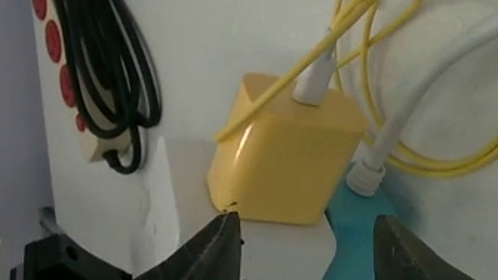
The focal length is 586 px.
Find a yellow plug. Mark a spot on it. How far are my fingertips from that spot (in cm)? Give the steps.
Where the fingertips would meet: at (305, 229), depth ~ 14.9 cm
Yellow plug: at (282, 150), depth ~ 18.2 cm
Forward = object depth - fingertip depth = 18.2 - 14.9 = 3.3 cm
Right of the fingertips ~ -0.8 cm
Down from the fingertips ~ -2.1 cm
Straight-line distance = sqrt(forward**2 + right**2 + down**2) = sqrt(3.3**2 + (-0.8)**2 + (-2.1)**2) = 4.0 cm
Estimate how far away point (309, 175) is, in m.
0.19
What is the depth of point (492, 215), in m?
0.22
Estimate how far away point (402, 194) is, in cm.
25.3
